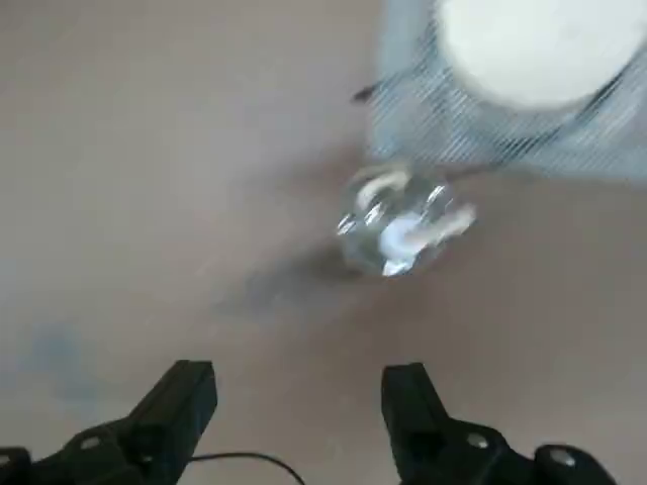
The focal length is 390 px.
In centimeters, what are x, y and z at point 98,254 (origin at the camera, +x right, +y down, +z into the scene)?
(-18.6, 0.6, 31.7)

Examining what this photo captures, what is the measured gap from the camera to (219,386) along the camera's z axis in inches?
13.41

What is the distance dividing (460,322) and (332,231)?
12.9 cm

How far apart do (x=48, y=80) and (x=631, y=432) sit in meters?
0.551

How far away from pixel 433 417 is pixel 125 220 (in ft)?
0.945

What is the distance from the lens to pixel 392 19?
0.501 ft

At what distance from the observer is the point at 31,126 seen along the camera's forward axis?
29.5 cm

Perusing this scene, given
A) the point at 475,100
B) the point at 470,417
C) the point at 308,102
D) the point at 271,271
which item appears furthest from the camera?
the point at 470,417

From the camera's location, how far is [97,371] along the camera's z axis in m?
0.342

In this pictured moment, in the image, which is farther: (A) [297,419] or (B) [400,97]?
(A) [297,419]

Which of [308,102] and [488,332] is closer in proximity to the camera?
[308,102]

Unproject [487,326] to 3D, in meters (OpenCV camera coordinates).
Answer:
(0.132, 0.066, 0.318)

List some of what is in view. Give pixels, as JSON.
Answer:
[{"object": "lamp", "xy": [400, 227]}]

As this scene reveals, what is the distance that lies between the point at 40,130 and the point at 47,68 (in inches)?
1.81

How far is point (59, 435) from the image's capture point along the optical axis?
0.359 metres

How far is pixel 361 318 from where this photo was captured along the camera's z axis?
32.1 cm

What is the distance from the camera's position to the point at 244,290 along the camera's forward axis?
319 mm

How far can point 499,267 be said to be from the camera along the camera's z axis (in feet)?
1.005
